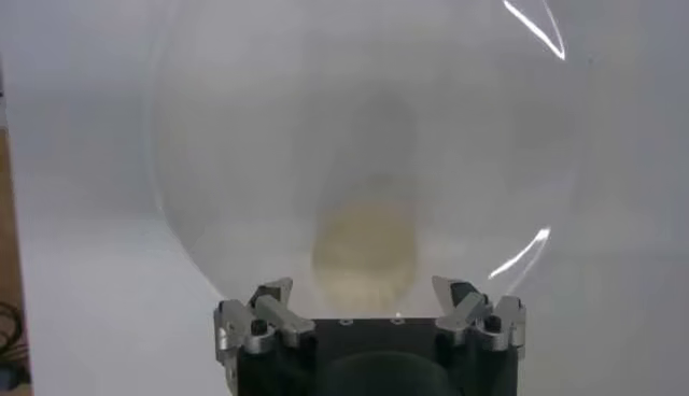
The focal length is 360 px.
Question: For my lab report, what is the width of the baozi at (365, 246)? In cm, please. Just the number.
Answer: 8.2

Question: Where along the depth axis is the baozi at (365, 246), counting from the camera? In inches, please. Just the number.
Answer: 10.9

